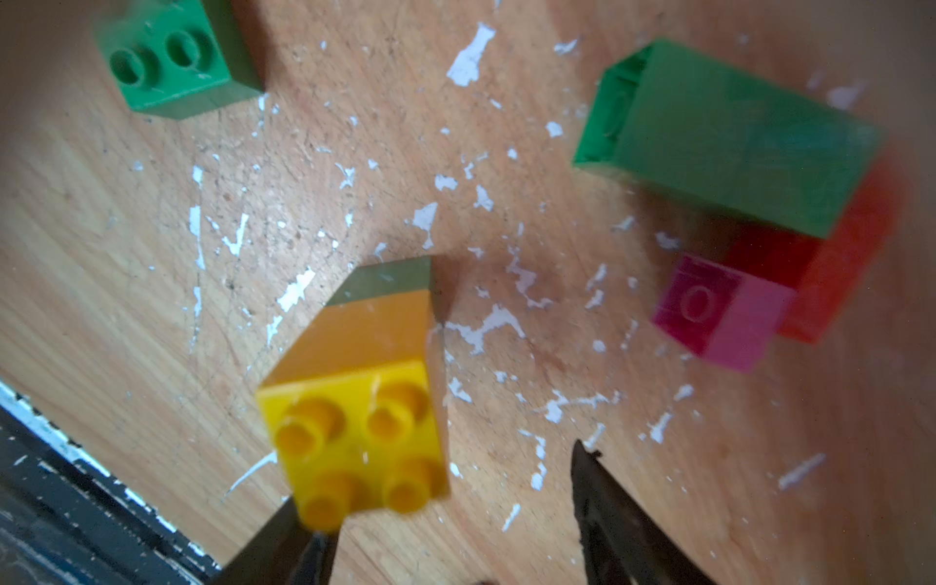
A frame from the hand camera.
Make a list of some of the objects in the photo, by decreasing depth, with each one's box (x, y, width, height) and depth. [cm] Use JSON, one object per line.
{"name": "magenta toy brick", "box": [653, 255, 143, 116], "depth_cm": 11.2}
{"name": "green toy brick", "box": [573, 40, 310, 197], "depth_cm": 9.2}
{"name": "green toy brick", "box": [96, 0, 166, 119], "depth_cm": 9.1}
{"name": "yellow toy brick", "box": [256, 288, 193, 243], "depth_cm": 5.9}

